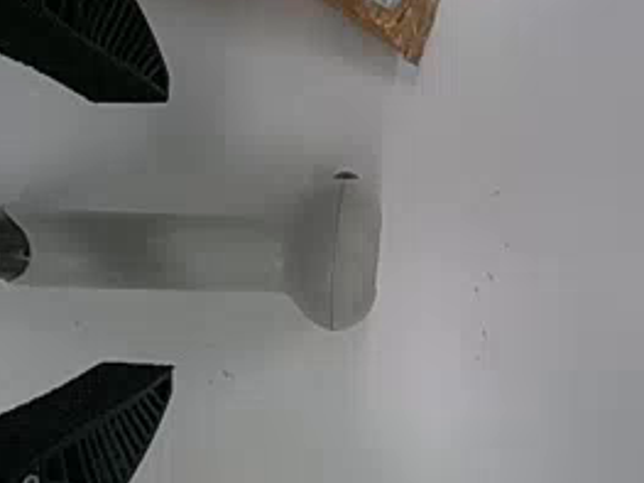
Q1. Tell me how far into the scene the spot at <571, 444> sits, measured from the camera.
A1. 0.383 meters

Q2. farther from camera: the spot at <424, 15> than the spot at <571, 194>? Yes or no?
A2. no

Q3. What's the length of the vector from the spot at <571, 444> to the spot at <424, 15>?
A3. 0.321 meters

Q4. How far does the spot at <228, 427> lie from the point of view of this shot?
A4. 0.276 meters

